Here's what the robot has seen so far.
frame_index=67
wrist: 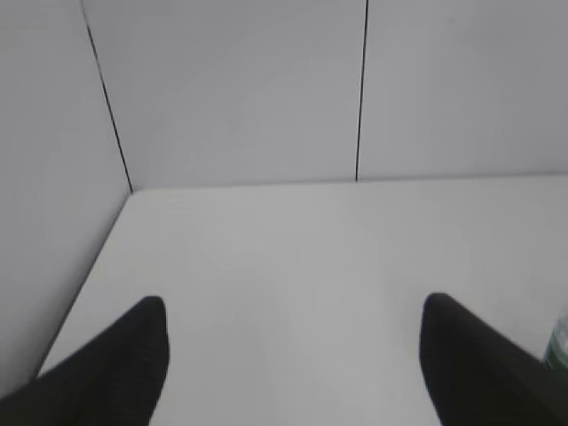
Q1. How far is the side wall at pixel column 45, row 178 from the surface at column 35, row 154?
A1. Straight line: 33 mm.

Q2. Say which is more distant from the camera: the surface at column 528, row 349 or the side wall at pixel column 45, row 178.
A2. Looks like the side wall at pixel column 45, row 178.

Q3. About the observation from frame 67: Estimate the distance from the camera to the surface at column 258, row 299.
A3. The surface at column 258, row 299 sits about 554 mm away.

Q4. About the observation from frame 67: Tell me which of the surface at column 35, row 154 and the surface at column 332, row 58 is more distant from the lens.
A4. The surface at column 332, row 58 lies farther out.

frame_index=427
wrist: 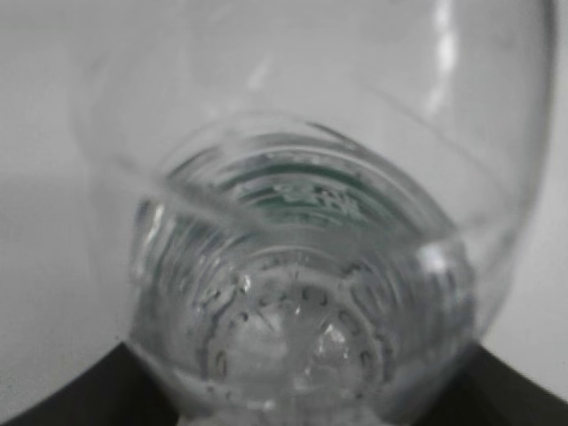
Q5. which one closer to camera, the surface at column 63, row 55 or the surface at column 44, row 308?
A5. Closer: the surface at column 44, row 308

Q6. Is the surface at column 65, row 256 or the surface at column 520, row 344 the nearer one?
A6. The surface at column 520, row 344 sits closer.

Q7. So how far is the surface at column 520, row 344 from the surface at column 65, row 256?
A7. Roughly 178 mm in a straight line.

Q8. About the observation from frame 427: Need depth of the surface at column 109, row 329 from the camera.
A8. That's 164 mm.

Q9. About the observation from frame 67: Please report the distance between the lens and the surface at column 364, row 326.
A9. 510 mm.

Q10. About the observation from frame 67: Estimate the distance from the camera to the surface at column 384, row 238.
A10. 645 mm.

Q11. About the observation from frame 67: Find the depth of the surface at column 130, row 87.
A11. 715 mm or so.

